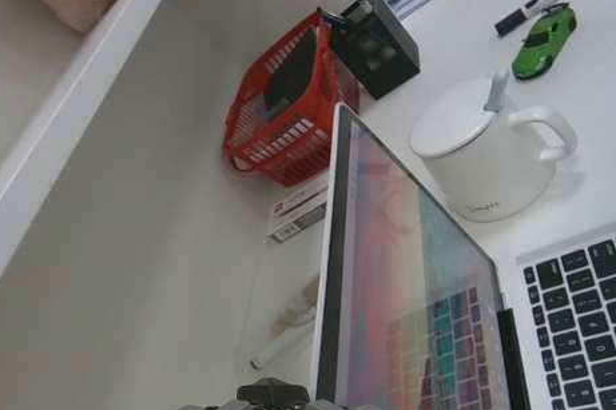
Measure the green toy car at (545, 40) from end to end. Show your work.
Real span ≈ 8.5 cm
Edge pixels: (521, 78), (568, 5)
Span in the image = sqrt((568 - 521)^2 + (78 - 5)^2) = 87 px
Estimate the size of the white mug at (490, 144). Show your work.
Real span ≈ 11.8 cm
Edge pixels: (443, 97), (540, 194)
Span in the image = sqrt((540 - 443)^2 + (194 - 97)^2) = 137 px
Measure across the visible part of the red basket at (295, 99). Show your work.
Real span ≈ 20.5 cm
Edge pixels: (260, 172), (329, 33)
Span in the image = sqrt((329 - 260)^2 + (172 - 33)^2) = 155 px
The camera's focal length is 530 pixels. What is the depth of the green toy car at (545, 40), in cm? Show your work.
Depth = focal length * real span / span in the image = 530 * 8.5 / 87 = 51.8 cm
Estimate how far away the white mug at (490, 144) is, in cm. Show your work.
Depth = focal length * real span / span in the image = 530 * 11.8 / 137 = 45.6 cm
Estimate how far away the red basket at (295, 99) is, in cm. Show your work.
Depth = focal length * real span / span in the image = 530 * 20.5 / 155 = 70.1 cm
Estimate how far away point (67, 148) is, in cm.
27.5
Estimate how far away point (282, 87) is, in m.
0.814
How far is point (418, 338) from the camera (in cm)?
29.1
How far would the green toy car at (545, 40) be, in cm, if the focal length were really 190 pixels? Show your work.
Depth = focal length * real span / span in the image = 190 * 8.5 / 87 = 18.6 cm
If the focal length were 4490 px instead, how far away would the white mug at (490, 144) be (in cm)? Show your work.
Depth = focal length * real span / span in the image = 4490 * 11.8 / 137 = 386.7 cm
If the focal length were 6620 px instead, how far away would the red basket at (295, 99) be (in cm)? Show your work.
Depth = focal length * real span / span in the image = 6620 * 20.5 / 155 = 875.5 cm
